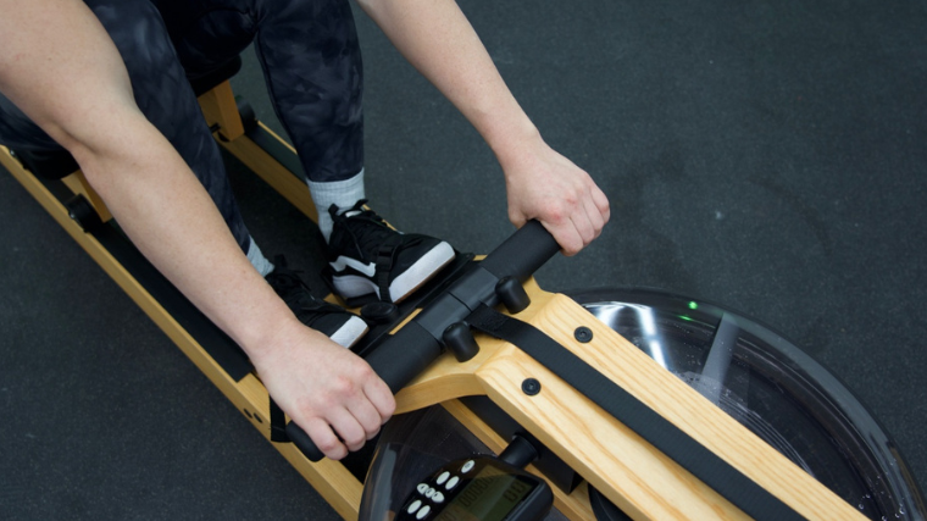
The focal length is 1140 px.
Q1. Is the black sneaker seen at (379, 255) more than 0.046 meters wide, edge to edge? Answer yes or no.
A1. Yes

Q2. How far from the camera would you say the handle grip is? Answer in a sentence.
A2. Measured from the camera, the handle grip is 1.19 meters away.

